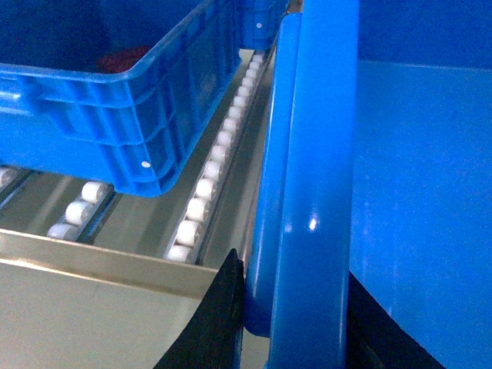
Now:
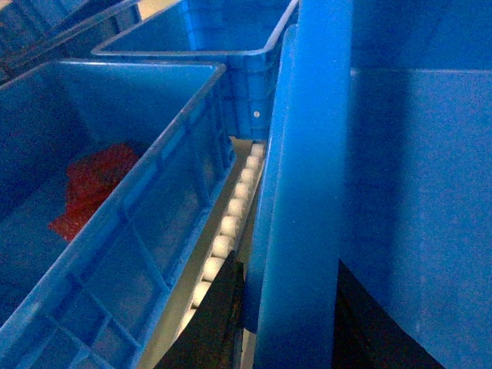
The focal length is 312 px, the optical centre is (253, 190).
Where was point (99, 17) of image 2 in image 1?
out of view
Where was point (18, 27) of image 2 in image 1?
out of view
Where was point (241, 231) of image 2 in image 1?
[232, 156]
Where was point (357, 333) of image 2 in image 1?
on the gripper
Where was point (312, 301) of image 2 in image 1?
on the gripper
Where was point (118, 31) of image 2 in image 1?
out of view
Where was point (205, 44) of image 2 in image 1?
out of view
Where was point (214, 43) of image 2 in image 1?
out of view
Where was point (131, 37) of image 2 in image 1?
out of view
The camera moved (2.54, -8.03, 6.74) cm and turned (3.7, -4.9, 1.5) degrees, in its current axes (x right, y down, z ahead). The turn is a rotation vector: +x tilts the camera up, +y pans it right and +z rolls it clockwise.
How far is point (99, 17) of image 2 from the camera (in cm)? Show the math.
Match in image 1: out of view, so can't triangulate
Estimated depth ≈ 72.7 cm
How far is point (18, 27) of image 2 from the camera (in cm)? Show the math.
Match in image 1: out of view, so can't triangulate
Estimated depth ≈ 60.3 cm
